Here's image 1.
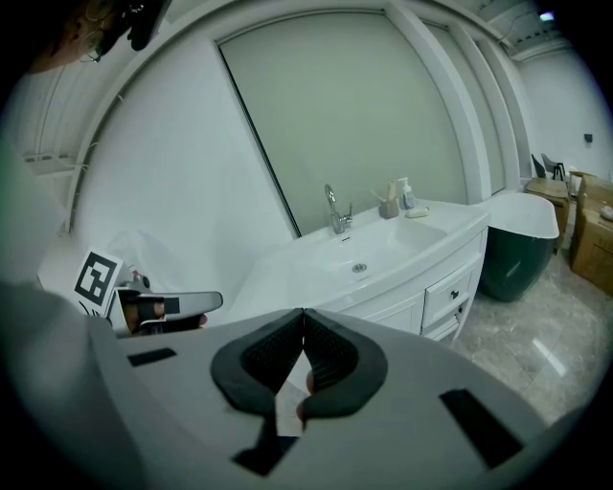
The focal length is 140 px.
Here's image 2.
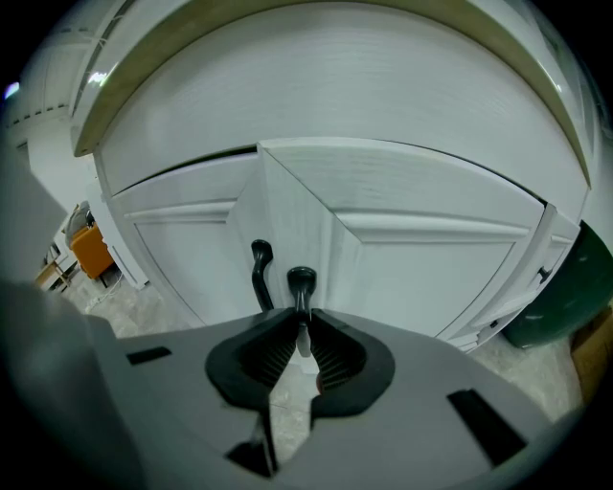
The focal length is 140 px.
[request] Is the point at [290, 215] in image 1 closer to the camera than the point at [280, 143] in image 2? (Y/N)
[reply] N
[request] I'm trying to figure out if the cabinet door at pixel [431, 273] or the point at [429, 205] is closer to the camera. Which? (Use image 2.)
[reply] point at [429, 205]
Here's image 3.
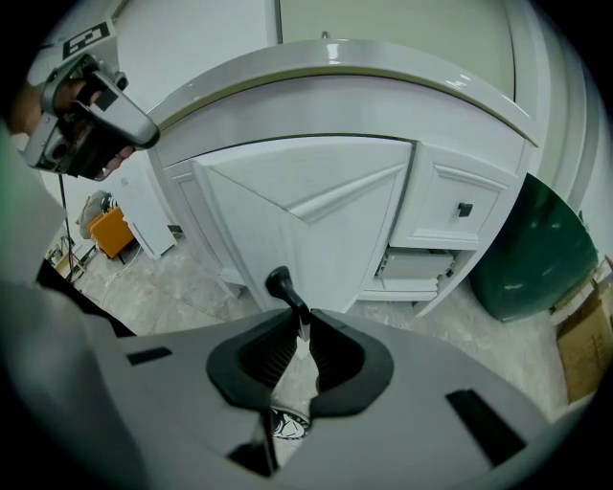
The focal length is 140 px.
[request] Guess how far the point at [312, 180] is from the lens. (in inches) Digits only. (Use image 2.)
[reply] 3.8
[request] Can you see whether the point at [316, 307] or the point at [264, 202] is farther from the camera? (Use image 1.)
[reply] point at [264, 202]
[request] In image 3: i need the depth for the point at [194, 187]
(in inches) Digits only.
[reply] 12.0
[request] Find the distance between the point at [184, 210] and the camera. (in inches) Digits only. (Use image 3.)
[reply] 13.9
